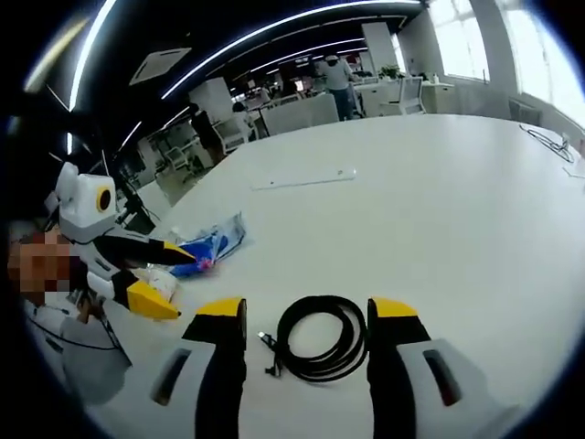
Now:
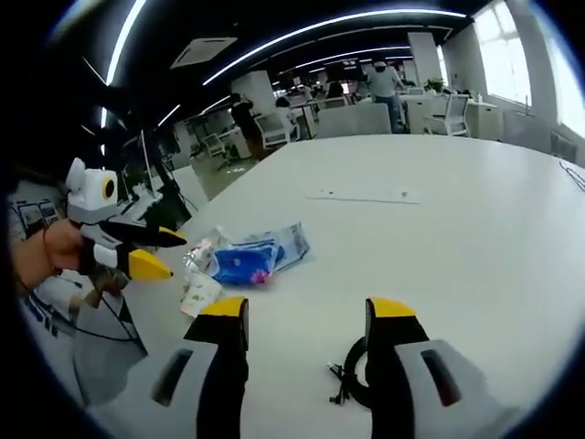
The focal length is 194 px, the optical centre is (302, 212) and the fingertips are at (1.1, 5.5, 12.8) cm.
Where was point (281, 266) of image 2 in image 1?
[223, 253]
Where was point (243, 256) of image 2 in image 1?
[192, 249]
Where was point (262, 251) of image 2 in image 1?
[206, 242]
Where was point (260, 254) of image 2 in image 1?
[205, 245]
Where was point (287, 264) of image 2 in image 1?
[229, 251]
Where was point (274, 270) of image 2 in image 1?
[217, 257]
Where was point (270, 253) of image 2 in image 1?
[211, 242]
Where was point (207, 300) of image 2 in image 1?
[164, 291]
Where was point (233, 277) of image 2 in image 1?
[184, 269]
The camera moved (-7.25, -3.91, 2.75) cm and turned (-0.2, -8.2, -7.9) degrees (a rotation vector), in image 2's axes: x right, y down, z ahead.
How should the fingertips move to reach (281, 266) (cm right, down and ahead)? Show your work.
Same point in image 1: (223, 253)
Lens distortion: too large to triangulate
Depth: about 34.6 cm
Right of the camera: about -4.0 cm
Down from the camera: about 9.9 cm
Offset = (right, down, depth) - fingertips = (-4.0, 9.9, 34.6) - (1.1, 5.5, 12.8) = (-5.1, 4.4, 21.8) cm
Between the fingers? no
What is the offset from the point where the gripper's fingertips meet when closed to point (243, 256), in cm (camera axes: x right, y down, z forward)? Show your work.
Same point in image 1: (192, 249)
Lens distortion: large, but it has little effect on this depth
Without the rotation = (192, 249) rotated by (0.2, 8.2, 7.9) degrees = (223, 233)
Shift in y = 233 - 256 = -23 px
Pixels from centre = 233 - 212 = 21 px
Depth = (focal length * move down - pixels from centre * move ahead) / shift = (194 * (-3.91) - 21 * 2.75) / (-23) = (-758.54 - 57.75) / (-23) = -816.29 / (-23) = 35.5 cm
Right of the camera: about -11.4 cm
Down from the camera: about 8.4 cm
Offset = (right, down, depth) - fingertips = (-11.4, 8.4, 35.5) - (1.1, 5.5, 12.8) = (-12.5, 2.9, 22.7) cm
Between the fingers? no
